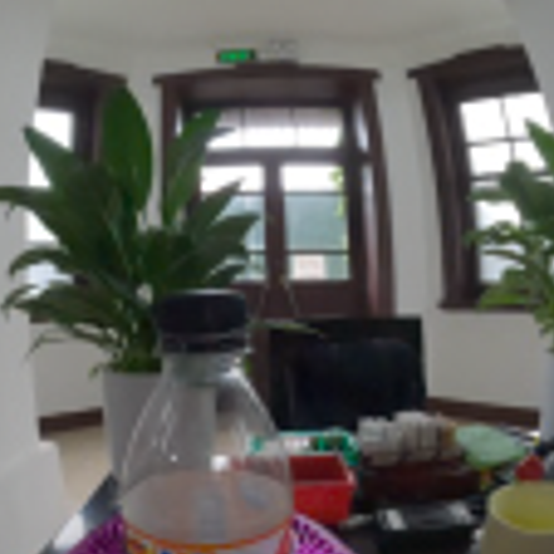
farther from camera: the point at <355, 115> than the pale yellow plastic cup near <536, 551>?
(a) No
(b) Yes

(b) Yes

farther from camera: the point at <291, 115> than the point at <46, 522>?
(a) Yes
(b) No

(a) Yes

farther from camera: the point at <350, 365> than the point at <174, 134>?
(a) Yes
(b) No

(b) No

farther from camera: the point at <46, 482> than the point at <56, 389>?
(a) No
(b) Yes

(a) No

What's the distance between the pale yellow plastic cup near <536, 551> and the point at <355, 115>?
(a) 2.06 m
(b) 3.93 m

(b) 3.93 m

